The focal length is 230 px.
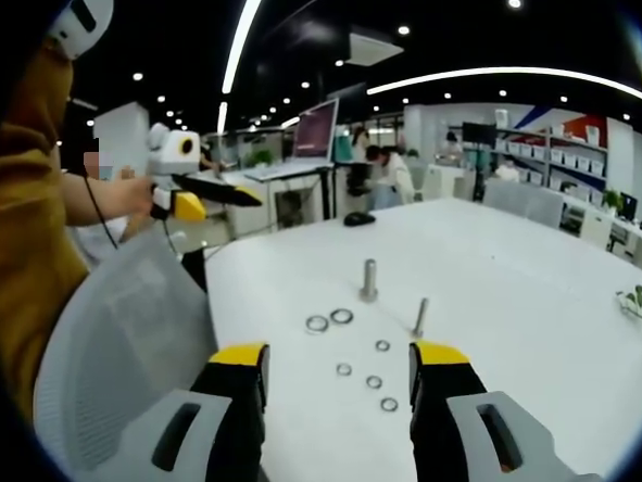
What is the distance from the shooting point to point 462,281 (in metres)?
0.375

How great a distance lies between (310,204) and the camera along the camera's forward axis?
2444 mm

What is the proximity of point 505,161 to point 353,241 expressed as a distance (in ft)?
14.043

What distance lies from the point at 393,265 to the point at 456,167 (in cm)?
372.4

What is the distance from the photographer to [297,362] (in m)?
0.249

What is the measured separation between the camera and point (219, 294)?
385 millimetres

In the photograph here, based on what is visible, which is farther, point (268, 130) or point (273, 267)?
point (268, 130)

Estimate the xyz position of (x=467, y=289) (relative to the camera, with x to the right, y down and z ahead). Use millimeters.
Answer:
(266, 88, 352)

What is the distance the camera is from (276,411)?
0.603 feet

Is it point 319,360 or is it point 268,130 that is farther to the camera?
point 268,130

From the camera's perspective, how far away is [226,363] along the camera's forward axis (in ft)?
0.267

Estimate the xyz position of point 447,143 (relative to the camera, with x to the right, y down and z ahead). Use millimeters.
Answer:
(2335, -1832, 3572)

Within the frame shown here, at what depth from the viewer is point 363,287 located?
392 mm

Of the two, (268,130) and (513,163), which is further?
(268,130)

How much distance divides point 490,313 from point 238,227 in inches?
93.77

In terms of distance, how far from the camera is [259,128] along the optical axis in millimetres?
4392

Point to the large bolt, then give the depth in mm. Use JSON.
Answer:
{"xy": [367, 281], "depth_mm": 346}

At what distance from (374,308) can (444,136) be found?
489.9 cm
